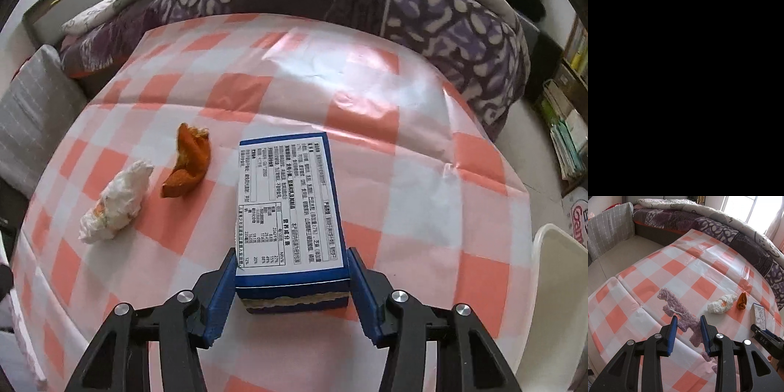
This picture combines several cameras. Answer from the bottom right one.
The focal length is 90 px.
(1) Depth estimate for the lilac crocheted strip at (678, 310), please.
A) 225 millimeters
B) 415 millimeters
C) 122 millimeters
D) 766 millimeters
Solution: C
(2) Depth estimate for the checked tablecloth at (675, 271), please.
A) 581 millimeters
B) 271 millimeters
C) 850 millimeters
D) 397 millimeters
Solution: B
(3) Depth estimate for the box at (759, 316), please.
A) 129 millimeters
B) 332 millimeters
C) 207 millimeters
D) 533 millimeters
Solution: C
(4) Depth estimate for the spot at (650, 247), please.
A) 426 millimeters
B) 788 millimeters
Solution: B
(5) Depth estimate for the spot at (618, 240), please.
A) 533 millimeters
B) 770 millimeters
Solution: B
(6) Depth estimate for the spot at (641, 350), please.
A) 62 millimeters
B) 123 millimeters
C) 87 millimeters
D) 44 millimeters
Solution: A
